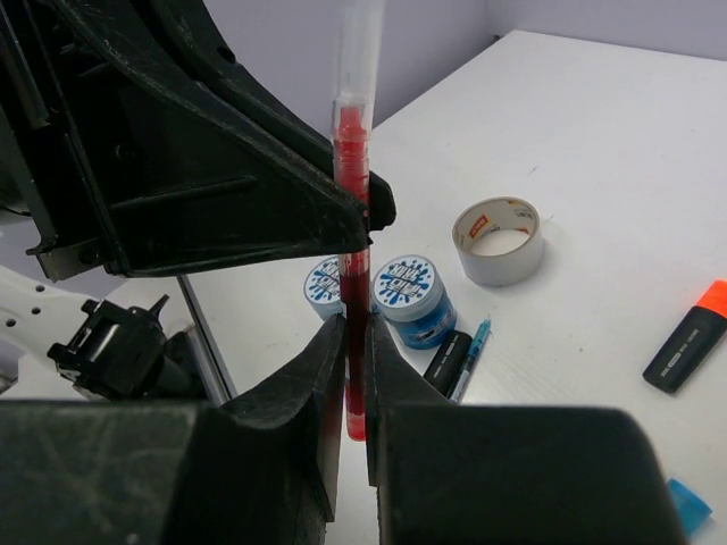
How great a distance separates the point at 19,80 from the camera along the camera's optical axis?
0.13 m

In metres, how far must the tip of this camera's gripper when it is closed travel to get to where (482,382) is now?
0.27

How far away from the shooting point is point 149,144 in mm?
137

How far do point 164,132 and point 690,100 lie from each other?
0.59 meters

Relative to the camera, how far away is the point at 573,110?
0.58 meters

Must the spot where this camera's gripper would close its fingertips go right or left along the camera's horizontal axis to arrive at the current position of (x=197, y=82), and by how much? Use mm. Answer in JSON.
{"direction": "left", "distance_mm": 45}

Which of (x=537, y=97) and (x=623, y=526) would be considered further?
(x=537, y=97)

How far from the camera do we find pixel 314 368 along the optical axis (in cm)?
9.6

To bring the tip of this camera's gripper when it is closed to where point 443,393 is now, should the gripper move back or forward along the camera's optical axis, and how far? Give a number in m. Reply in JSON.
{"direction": "forward", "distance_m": 0.236}

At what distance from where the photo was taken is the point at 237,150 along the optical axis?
0.410 feet

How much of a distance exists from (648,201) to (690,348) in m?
0.17

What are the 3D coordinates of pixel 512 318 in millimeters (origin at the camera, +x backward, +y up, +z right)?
(-418, -46, 131)

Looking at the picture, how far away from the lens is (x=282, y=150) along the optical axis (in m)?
0.12

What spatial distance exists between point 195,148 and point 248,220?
0.085 ft

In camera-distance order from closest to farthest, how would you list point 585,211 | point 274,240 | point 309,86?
point 274,240 < point 585,211 < point 309,86

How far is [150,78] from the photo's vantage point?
120 millimetres

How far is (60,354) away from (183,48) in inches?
13.60

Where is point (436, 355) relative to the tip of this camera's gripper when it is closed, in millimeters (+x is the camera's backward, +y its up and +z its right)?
(-259, -60, 64)

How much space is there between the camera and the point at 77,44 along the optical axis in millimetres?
125

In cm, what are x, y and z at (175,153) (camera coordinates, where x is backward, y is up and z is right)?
(-13.4, 3.5, -6.0)

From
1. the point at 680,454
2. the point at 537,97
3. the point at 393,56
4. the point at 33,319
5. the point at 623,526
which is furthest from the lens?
the point at 393,56

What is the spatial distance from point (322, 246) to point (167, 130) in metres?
0.06

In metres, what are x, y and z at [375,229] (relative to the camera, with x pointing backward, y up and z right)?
(-0.135, 0.012, 0.001)

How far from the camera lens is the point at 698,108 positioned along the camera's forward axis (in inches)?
19.60

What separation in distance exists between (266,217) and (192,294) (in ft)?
1.82

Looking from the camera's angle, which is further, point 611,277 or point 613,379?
point 611,277

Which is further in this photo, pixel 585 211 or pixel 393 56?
pixel 393 56
